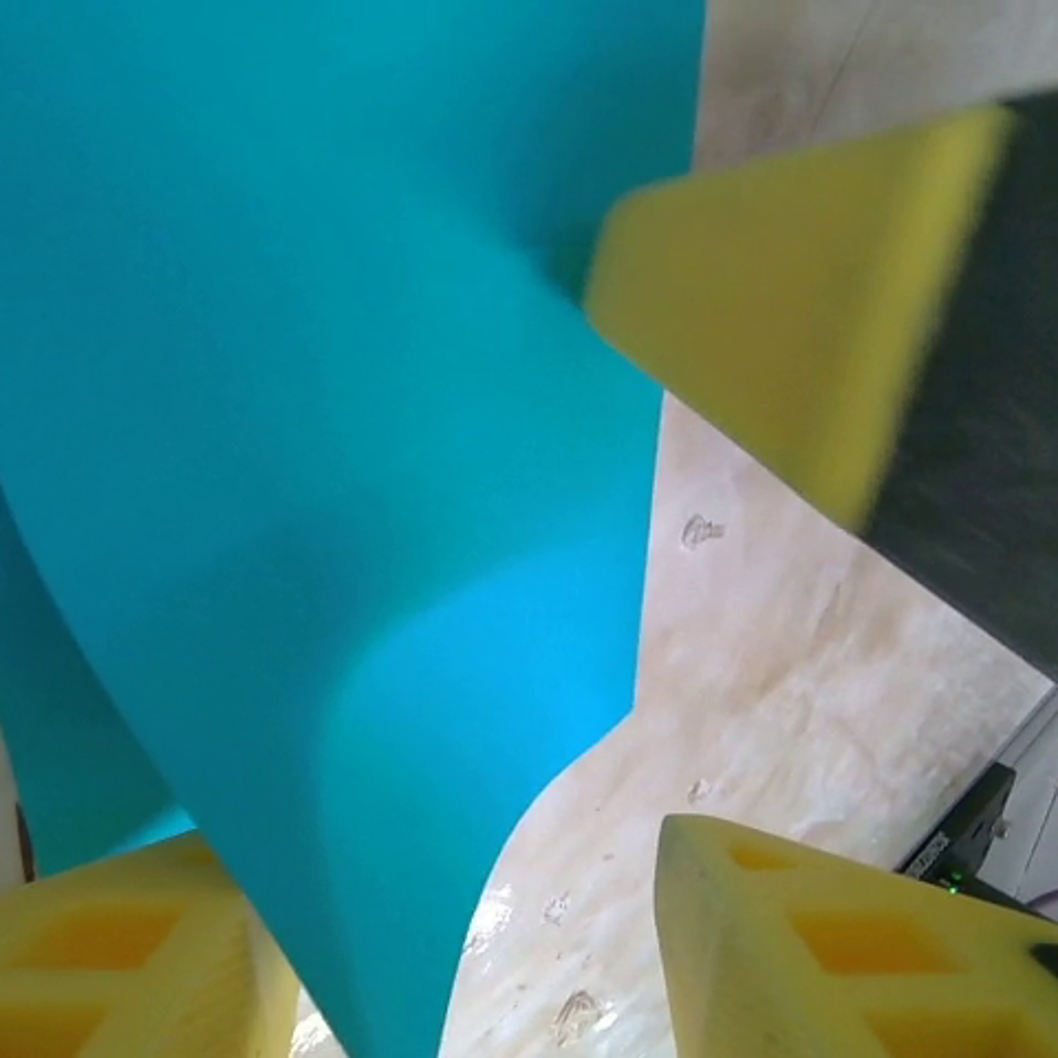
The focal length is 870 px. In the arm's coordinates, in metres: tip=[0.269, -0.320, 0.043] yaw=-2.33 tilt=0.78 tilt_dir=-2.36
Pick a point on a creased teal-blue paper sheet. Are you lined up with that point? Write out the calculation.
Creased teal-blue paper sheet: pixel (320, 450)
Where the gripper would land if lowered vertically: (338, 733)
Gap right in the image ≈ 0.002 m
Gap up in the image ≈ 0.038 m
Image right, in the arm's axes = (cos(yaw), sin(yaw)) = (cos(-2.33), sin(-2.33)) = (-0.688, -0.725)
Image up, in the arm's axes = (-sin(yaw), cos(yaw)) = (0.725, -0.688)
Move = gap right × image right + gap up × image up = 0.002 × (-0.688, -0.725) + 0.038 × (0.725, -0.688) = (0.026, -0.028) m
New position = tip + move = (0.269, -0.320) + (0.026, -0.028) = (0.295, -0.348) m
Distance to move = √(0.026² + (-0.028)²) = 0.038 m
Lined up (within 0.02 m)? 0.038 ≥ 0.02, so no
